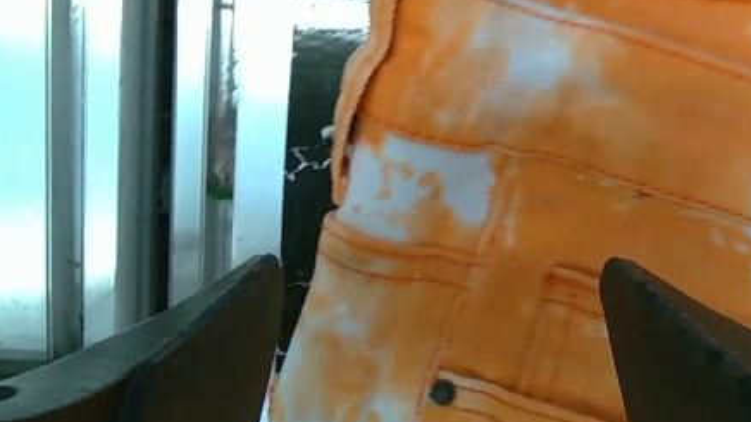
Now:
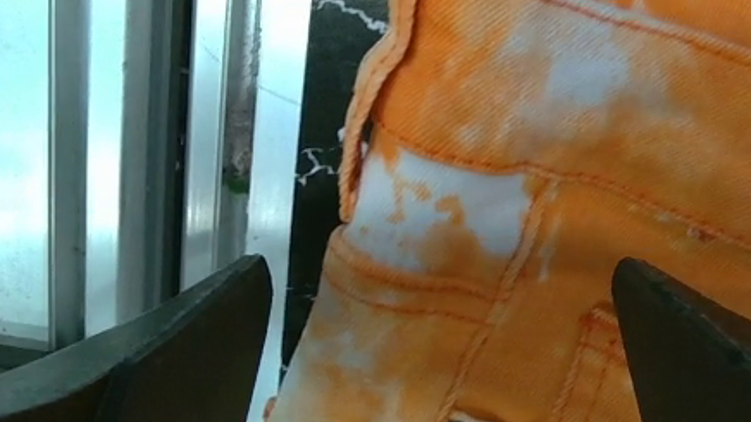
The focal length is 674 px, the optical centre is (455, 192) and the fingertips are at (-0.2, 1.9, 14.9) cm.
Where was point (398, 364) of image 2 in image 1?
[390, 330]
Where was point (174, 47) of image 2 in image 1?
[158, 68]
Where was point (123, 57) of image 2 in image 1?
[118, 75]
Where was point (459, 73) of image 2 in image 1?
[433, 65]
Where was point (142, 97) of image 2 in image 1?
[134, 112]
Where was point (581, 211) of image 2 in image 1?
[538, 182]
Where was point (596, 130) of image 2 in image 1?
[548, 109]
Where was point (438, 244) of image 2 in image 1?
[421, 216]
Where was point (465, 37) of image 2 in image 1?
[438, 35]
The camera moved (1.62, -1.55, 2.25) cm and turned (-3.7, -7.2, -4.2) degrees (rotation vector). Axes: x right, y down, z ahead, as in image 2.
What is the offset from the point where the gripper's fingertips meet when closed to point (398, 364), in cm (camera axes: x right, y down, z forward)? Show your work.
Match in image 1: (390, 330)
Lens distortion: small
With the camera's turn undone = (390, 330) rotated by (3.7, 7.2, 4.2) degrees = (467, 283)
Parallax in y = 283 - 364 = -81 px
Pixels from centre = 283 - 192 = 91 px
Depth = (focal length × move down - pixels from centre × move ahead) / parallax = (674 × (-1.55) - 91 × 2.25) / (-81) = (-1044.7 - 204.75) / (-81) = -1249.45 / (-81) = 15.4 cm
Right of the camera = (x - centre x) × depth / focal length = (398 - 455) × 15.4 / 674 = -1.3 cm
Down from the camera = (y - centre y) × depth / focal length = (364 - 192) × 15.4 / 674 = 3.9 cm
Offset = (right, down, depth) - fingertips = (-1.3, 3.9, 15.4) - (-0.2, 1.9, 14.9) = (-1.1, 2.0, 0.5) cm
Would the fingertips close on that exact spot? maybe
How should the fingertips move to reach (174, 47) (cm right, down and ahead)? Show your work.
Match in image 1: (158, 68)
Lens distortion: small
With the camera's turn undone = (158, 68) rotated by (3.7, 7.2, 4.2) degrees = (262, 11)
Parallax in x = 262 - 174 = 88 px
Pixels from centre = 262 - 455 = -193 px
Depth = (focal length × move right - pixels from centre × move ahead) / parallax = (674 × 1.62 - (-193) × 2.25) / 88 = (1091.88 - (-434.25)) / 88 = 1526.13 / 88 = 17.3 cm
Right of the camera = (x - centre x) × depth / focal length = (174 - 455) × 17.3 / 674 = -7.2 cm
Down from the camera = (y - centre y) × depth / focal length = (47 - 192) × 17.3 / 674 = -3.7 cm
Offset = (right, down, depth) - fingertips = (-7.2, -3.7, 17.3) - (-0.2, 1.9, 14.9) = (-7.0, -5.6, 2.4) cm
Would the fingertips close on that exact spot? no
